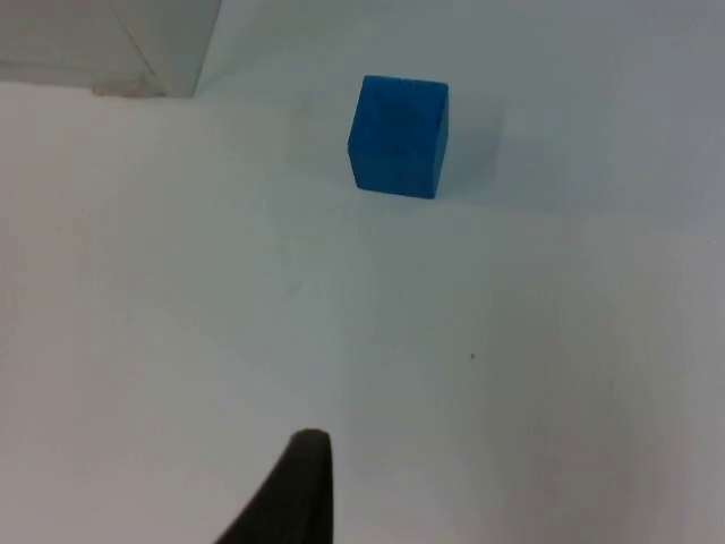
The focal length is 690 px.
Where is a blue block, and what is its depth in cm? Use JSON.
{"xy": [399, 135], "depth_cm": 37.9}
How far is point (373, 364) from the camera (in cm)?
39.1
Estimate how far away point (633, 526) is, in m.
0.35
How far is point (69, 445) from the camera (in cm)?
39.3
